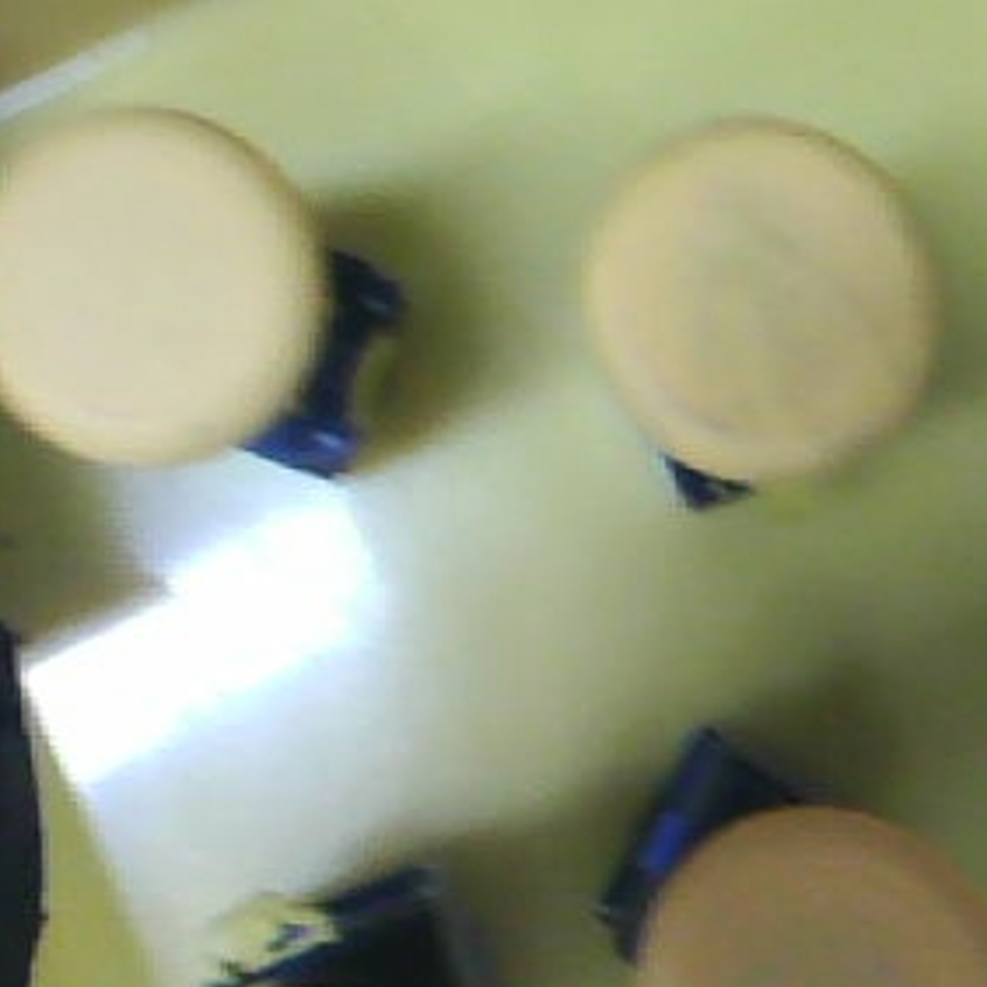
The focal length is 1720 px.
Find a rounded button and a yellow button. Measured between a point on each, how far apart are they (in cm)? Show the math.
Rounded button: at (824, 985), depth ≈ 17.1 cm
Yellow button: at (141, 285), depth ≈ 18.1 cm
Difference in the image plane ≈ 9.8 cm
Depth difference = 18.1 - 17.1 = 1.0 cm
Total distance = sqrt(difference in the image plane^2 + depth difference^2) = sqrt(9.8^2 + 1.0^2) = 9.9 cm
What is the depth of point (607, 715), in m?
0.249
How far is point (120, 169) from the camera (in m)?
0.182
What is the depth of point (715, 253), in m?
0.181
